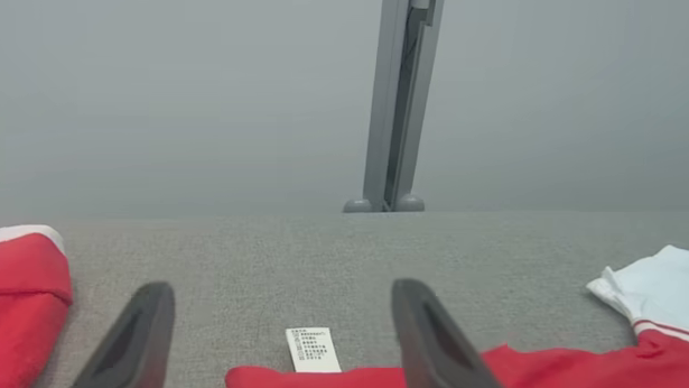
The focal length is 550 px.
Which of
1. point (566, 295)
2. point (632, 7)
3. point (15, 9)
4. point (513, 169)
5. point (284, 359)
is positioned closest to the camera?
point (284, 359)

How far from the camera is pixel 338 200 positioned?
2.525ft

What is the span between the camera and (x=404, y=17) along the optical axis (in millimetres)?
679

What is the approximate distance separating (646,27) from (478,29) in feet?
0.676

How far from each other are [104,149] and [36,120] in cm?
8.8

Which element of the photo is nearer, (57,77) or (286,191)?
(57,77)

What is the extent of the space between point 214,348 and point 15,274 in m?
0.117

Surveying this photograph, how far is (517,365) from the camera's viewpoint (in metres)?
0.294

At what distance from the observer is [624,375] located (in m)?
0.293

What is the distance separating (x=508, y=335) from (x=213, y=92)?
483 mm

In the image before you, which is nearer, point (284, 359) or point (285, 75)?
point (284, 359)

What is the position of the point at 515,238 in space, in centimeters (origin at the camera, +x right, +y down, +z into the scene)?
(13.5, 3.6, 44.9)

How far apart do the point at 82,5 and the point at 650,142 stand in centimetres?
74.2

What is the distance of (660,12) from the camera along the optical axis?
0.710 meters

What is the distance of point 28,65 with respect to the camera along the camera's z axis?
24.94 inches

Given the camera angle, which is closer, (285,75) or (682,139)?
(285,75)

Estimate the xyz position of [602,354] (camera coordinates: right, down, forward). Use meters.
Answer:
(0.143, 0.090, 0.309)

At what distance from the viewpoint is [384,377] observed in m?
0.272

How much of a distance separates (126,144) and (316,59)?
0.861ft

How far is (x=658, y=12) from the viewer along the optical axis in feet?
2.329

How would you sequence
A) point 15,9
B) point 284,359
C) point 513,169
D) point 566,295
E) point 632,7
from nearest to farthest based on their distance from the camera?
point 284,359
point 566,295
point 15,9
point 632,7
point 513,169

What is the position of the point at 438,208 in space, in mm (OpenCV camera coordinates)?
(133, 21, 809)

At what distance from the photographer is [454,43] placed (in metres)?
0.703
